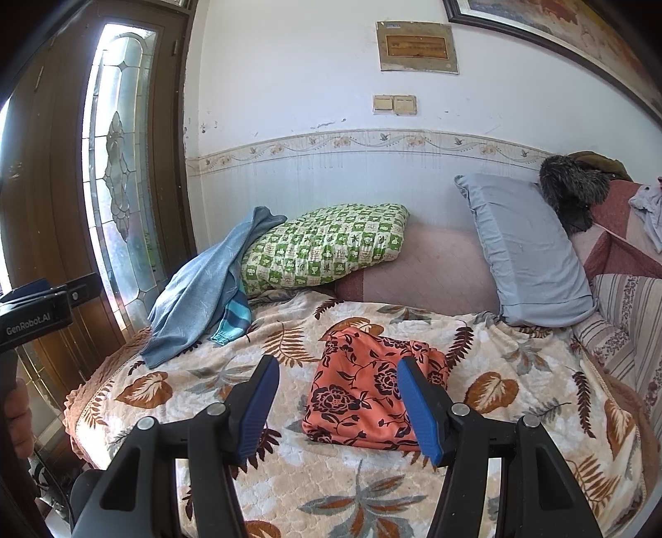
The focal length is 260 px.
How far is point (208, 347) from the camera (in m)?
0.592
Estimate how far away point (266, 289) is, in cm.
76.6
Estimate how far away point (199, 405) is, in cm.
40.9
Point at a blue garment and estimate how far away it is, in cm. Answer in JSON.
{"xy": [196, 296], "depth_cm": 66.5}
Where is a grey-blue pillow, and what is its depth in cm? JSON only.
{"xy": [536, 270], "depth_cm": 55.7}
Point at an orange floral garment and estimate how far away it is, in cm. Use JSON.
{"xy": [355, 402], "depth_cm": 38.9}
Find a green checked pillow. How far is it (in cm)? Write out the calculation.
Pixel: (327, 243)
Edges: (241, 266), (405, 225)
Size in the image = √((405 - 241)² + (266 - 225)²) = 169 px
Actual size ≈ 51.2 cm
Distance from the camera = focal length · actual size / size in the image = 260 · 51.2 / 169 = 78.8 cm
